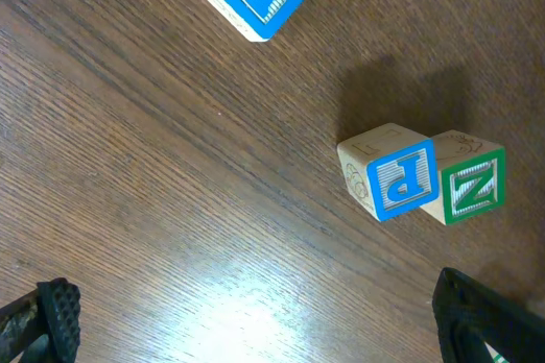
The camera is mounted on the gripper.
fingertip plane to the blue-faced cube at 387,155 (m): 0.056
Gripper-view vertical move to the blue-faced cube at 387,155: up
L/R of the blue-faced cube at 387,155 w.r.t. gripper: right
